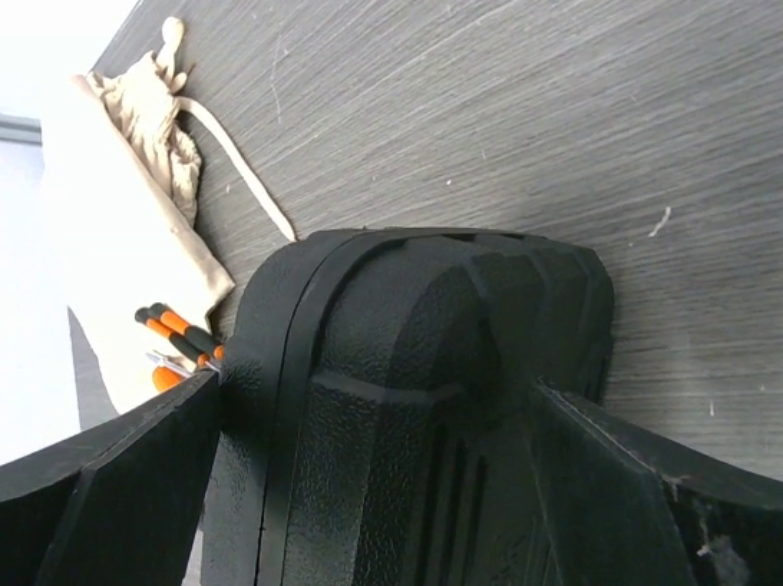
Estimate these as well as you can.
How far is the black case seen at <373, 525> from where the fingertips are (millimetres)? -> 41 millimetres away.
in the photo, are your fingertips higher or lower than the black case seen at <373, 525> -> The fingertips are higher in the photo.
